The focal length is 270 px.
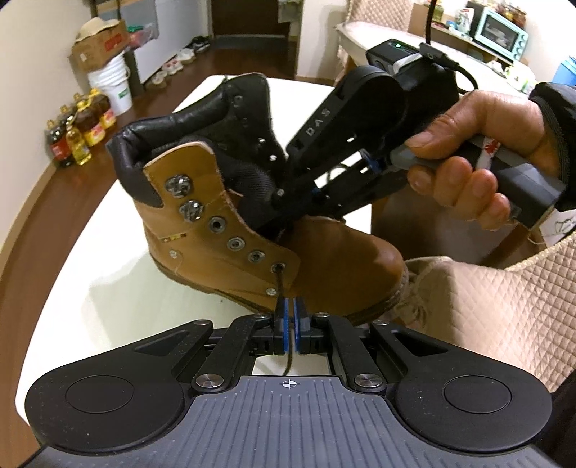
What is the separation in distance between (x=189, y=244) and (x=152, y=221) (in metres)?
0.033

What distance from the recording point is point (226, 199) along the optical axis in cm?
17.0

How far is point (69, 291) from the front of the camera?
26.6 centimetres

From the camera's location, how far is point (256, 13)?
89.21 inches

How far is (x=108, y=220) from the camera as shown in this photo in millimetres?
331

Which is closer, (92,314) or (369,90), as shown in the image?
(369,90)

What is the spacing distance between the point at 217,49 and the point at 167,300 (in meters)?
2.954

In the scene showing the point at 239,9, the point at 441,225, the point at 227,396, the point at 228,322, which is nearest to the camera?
the point at 227,396

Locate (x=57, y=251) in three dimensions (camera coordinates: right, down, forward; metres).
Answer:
(-1.139, 0.071, 0.968)

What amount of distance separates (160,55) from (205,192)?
8.118 feet

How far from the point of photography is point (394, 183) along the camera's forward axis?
22.1 cm

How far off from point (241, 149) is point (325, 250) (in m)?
0.117

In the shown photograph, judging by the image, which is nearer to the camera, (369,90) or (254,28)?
(369,90)

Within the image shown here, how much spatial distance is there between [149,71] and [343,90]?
7.674ft

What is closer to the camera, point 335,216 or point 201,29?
point 335,216

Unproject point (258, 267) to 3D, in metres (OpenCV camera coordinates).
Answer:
(-0.024, 0.024, 0.212)

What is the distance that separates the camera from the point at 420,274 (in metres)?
0.663

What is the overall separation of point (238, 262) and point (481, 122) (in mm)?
204

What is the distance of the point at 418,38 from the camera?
792mm

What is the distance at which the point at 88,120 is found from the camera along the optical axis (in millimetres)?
1207

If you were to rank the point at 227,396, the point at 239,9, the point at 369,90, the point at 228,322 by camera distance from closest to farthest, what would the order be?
the point at 227,396
the point at 369,90
the point at 228,322
the point at 239,9

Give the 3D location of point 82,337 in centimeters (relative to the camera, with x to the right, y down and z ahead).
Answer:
(-24.6, 12.0, 23.7)

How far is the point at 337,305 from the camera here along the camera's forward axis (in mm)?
238
